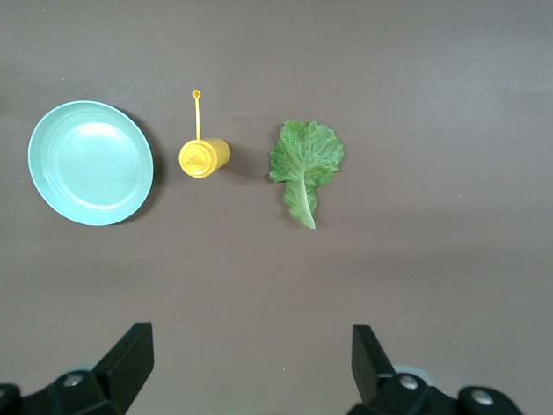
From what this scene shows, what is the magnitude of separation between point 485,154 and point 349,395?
0.51 m

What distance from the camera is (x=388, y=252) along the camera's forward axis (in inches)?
23.41

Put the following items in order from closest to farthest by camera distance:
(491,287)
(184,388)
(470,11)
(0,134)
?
(470,11) → (0,134) → (491,287) → (184,388)

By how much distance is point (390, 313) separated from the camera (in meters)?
0.62

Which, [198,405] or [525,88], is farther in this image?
[198,405]

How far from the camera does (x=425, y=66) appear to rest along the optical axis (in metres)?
0.53

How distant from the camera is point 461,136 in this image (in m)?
0.55

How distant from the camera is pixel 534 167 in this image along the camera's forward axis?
0.56 metres

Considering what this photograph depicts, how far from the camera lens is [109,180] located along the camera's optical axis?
56.1cm

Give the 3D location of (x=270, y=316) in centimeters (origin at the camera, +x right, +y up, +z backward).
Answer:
(-1.1, -19.9, -61.8)

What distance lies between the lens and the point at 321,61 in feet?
1.75

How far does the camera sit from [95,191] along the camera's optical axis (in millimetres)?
565

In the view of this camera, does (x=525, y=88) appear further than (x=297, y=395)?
No

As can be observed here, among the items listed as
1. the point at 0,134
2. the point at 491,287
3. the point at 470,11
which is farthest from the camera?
the point at 491,287

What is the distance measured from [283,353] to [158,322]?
0.24 m

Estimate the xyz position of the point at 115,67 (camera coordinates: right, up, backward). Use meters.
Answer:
(-0.253, 0.221, -0.533)

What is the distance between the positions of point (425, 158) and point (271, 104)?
271mm

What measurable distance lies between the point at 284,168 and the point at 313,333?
0.31 m

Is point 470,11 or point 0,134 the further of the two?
point 0,134

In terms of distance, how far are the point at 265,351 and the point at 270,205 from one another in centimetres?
27.8

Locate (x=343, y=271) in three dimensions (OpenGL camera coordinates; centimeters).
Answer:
(11.8, -11.3, -60.1)

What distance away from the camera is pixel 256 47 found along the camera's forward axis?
52.8 cm

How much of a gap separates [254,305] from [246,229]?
14.3cm
